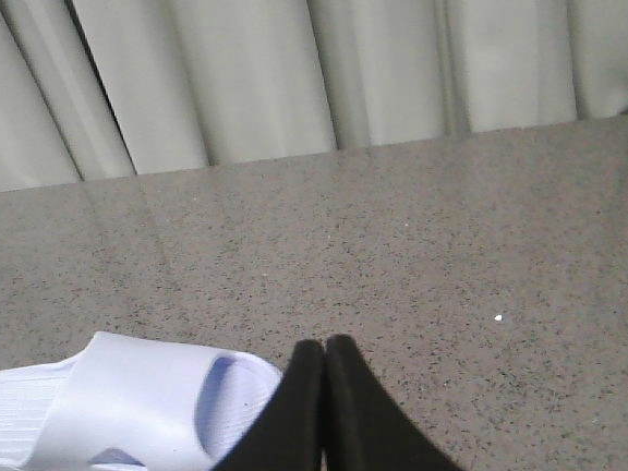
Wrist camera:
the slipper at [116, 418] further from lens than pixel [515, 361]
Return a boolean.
false
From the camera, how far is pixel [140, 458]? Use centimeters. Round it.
Around 28 cm.
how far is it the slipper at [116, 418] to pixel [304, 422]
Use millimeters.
~240 mm
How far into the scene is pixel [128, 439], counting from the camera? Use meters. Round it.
Maybe 0.28 m.
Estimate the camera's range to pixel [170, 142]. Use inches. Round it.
I'd estimate 26 in.
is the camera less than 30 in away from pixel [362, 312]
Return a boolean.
true
